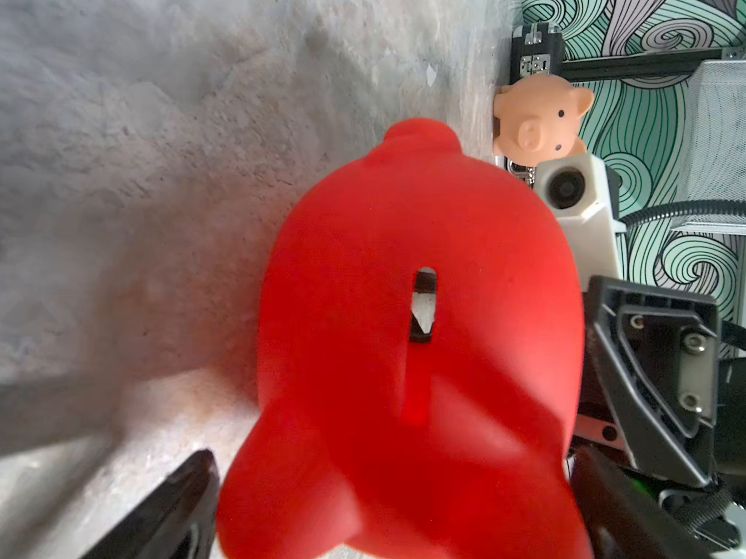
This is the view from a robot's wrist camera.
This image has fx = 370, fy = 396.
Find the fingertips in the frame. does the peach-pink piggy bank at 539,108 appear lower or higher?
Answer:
In the frame, the peach-pink piggy bank at 539,108 appears higher than the fingertips.
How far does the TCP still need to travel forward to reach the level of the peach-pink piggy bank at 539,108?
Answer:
The remaining forward travel before the fingers are even with the peach-pink piggy bank at 539,108 is 40.2 cm.
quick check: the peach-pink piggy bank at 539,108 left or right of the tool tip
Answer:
With the gripper as reference, the peach-pink piggy bank at 539,108 sits to the right.
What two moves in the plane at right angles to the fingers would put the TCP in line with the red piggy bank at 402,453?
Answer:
Lining the jaws up with the red piggy bank at 402,453 requires a translation of 0.3 cm to the right and 1.9 cm up.
